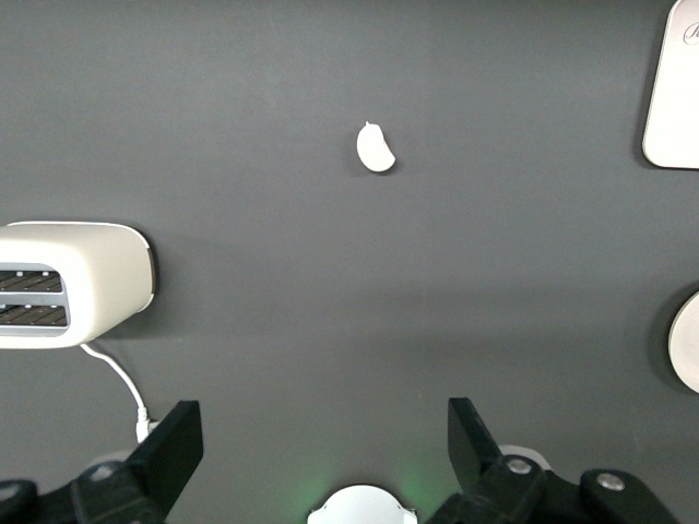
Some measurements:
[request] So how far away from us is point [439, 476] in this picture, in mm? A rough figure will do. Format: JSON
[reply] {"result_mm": 710}
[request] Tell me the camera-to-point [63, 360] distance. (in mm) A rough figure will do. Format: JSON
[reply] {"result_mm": 672}
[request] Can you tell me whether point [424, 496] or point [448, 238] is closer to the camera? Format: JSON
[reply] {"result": "point [448, 238]"}
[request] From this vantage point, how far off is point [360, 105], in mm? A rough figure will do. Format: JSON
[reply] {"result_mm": 577}
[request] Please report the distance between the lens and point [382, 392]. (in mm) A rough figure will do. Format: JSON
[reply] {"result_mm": 676}
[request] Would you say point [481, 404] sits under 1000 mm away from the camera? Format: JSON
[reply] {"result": true}
